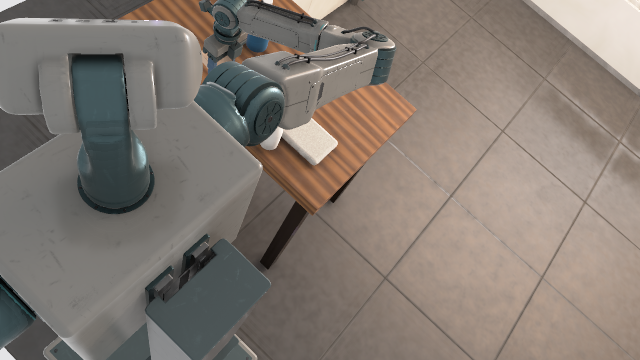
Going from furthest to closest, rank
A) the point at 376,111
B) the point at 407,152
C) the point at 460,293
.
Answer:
the point at 407,152, the point at 460,293, the point at 376,111

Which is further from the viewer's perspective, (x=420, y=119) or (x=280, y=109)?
(x=420, y=119)

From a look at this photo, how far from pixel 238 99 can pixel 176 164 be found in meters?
0.156

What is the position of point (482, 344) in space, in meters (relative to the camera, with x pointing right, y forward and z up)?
(0.725, 2.211, -0.734)

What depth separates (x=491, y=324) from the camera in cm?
226.7

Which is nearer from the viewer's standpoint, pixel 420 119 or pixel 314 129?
pixel 314 129

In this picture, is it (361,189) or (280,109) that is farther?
(361,189)

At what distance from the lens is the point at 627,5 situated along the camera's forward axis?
301.3cm

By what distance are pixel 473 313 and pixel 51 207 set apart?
2.082 m

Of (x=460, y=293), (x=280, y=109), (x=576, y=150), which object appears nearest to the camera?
(x=280, y=109)

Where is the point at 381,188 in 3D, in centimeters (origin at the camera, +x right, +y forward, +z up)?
(30.1, 242.4, -4.2)

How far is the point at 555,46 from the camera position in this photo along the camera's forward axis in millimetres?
3303

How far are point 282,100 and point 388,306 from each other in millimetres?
1606

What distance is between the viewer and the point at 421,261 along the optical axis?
230.9cm

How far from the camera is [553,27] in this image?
11.118 ft

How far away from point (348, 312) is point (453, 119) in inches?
50.13

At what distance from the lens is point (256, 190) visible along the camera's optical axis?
2232mm

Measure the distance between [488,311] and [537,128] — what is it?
120.9 centimetres

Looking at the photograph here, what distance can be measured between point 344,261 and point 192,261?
5.271 feet

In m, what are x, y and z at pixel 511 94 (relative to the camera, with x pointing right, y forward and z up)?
(1.150, 2.978, 0.514)

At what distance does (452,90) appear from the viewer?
9.363 feet

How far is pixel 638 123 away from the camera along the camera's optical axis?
3.193 meters

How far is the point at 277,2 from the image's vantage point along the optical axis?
174.0cm
